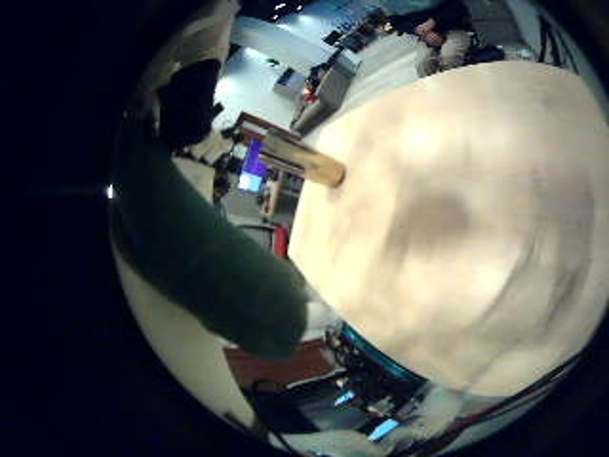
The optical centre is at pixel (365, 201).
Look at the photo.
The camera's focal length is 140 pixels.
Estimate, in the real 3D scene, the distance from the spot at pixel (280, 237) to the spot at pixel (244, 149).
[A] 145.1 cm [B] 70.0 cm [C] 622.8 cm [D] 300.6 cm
D
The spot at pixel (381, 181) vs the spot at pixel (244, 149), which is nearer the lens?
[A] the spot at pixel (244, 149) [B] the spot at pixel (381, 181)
B
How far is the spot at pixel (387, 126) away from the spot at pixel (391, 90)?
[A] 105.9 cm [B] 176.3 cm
B
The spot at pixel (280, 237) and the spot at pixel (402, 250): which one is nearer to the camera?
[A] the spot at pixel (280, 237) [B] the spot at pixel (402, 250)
B
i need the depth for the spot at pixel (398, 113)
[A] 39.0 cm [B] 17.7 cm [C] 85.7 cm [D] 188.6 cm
A
